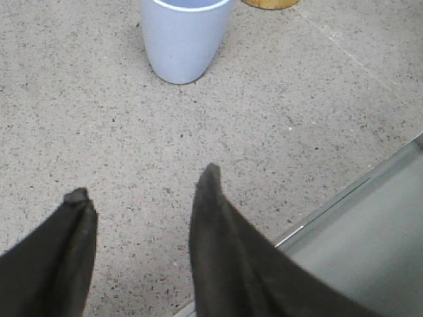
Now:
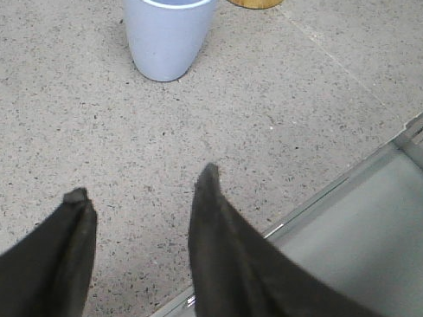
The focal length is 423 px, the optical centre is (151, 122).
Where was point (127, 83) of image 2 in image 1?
[144, 86]
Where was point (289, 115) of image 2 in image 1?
[308, 115]
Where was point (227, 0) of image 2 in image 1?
[243, 1]
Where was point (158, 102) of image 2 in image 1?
[176, 104]
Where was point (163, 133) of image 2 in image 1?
[181, 135]
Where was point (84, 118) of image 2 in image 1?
[102, 121]
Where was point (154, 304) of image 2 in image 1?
[175, 305]
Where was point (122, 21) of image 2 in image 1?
[138, 24]
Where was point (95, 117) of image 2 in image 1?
[113, 120]
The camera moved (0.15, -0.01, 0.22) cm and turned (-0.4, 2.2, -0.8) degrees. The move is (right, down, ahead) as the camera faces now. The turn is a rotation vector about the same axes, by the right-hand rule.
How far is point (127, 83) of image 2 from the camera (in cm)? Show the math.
Match in image 1: (144, 86)
Lens distortion: small
Corrected for the turn = (144, 86) rotated by (0.4, -2.2, 0.8) degrees = (128, 83)
Disparity in x = 128 - 127 = 1 px, too small to triangulate
Depth by eye ≈ 39.4 cm
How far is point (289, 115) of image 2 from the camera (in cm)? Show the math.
Match in image 1: (308, 115)
Lens distortion: small
Corrected for the turn = (308, 115) rotated by (0.4, -2.2, 0.8) degrees = (290, 114)
Disparity in x = 290 - 289 = 1 px, too small to triangulate
Depth by eye ≈ 38.5 cm
